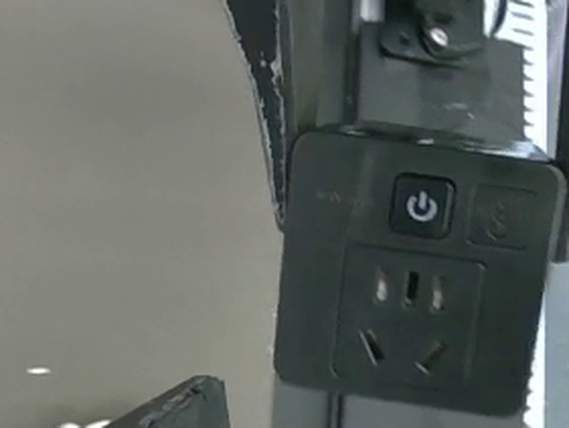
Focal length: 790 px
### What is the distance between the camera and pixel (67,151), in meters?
approx. 0.452 m

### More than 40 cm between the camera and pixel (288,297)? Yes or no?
no

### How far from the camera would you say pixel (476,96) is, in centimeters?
approx. 50.6 cm

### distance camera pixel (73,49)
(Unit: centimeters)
approx. 46.6 cm

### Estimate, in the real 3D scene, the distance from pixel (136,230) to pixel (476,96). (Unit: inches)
approx. 8.9 in

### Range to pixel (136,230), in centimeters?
approx. 44.8 cm

